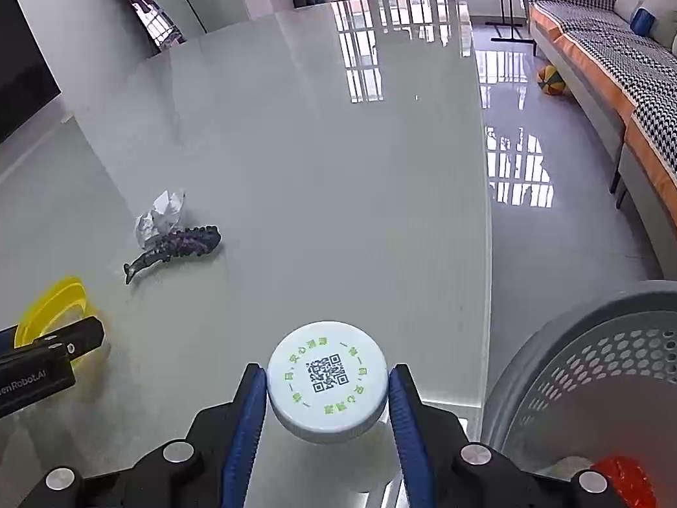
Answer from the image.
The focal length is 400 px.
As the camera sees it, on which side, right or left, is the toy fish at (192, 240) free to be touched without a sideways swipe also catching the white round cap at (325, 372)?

Left

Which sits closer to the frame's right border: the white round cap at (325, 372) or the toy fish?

The white round cap

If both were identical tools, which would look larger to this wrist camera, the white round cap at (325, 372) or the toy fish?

The white round cap

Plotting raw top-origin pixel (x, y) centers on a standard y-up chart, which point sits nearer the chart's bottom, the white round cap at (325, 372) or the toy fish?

The toy fish

